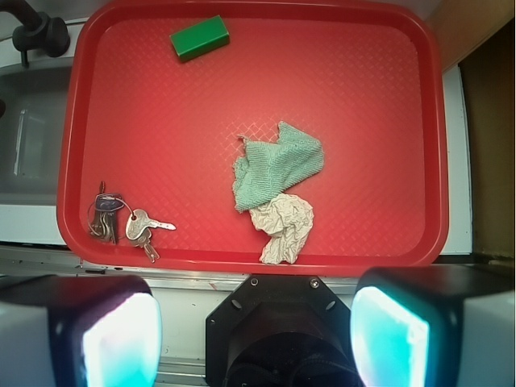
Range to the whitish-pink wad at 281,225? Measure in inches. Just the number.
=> 10.9
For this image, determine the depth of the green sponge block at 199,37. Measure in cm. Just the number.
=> 30.3
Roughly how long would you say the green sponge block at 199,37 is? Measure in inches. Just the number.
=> 2.6
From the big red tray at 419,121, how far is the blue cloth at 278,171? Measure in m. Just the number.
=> 0.185
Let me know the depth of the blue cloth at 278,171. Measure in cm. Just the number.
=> 28.4
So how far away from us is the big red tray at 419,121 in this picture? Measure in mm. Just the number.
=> 306
